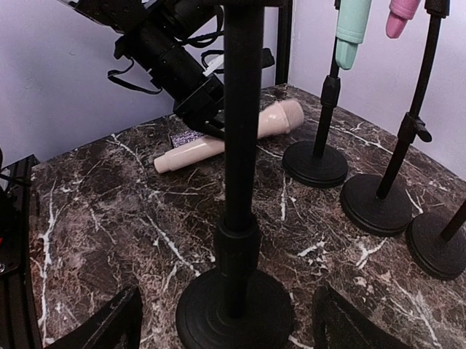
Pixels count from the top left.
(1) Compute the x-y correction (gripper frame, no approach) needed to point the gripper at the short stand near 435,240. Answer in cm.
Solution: Right 27.1 centimeters, down 9.1 centimeters
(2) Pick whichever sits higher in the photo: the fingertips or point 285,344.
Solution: The fingertips
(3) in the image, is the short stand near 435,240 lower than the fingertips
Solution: No
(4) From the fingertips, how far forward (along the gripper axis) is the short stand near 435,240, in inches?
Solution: Around 4.6 inches
